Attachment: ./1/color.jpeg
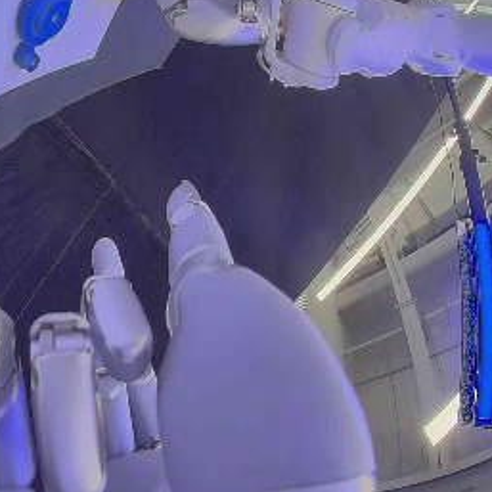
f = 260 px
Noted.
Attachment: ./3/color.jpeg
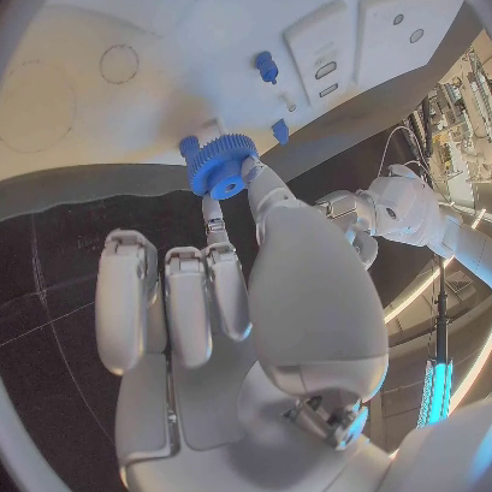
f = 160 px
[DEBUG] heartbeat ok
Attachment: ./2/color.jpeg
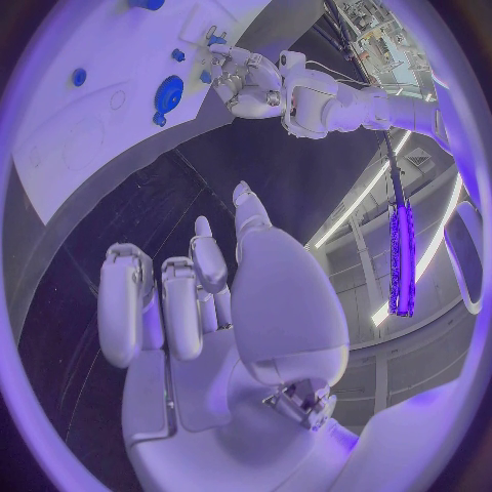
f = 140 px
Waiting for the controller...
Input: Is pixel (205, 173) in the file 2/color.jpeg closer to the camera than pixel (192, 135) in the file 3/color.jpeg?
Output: no
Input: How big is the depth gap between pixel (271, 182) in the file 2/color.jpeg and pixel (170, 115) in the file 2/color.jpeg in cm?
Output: 82.0
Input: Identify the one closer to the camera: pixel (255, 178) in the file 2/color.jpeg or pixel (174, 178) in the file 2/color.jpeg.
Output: pixel (174, 178) in the file 2/color.jpeg
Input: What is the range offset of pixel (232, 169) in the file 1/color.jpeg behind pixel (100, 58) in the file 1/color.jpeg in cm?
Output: 75.4
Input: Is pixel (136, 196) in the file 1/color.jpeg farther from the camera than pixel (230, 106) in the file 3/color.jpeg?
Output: yes
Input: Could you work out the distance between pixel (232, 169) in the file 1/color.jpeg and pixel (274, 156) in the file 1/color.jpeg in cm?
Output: 19.5
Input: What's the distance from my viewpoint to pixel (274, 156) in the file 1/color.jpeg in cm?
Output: 113.1
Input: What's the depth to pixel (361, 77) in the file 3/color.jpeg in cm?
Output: 12.0
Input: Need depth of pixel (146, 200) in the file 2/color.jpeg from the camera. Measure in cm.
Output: 62.1
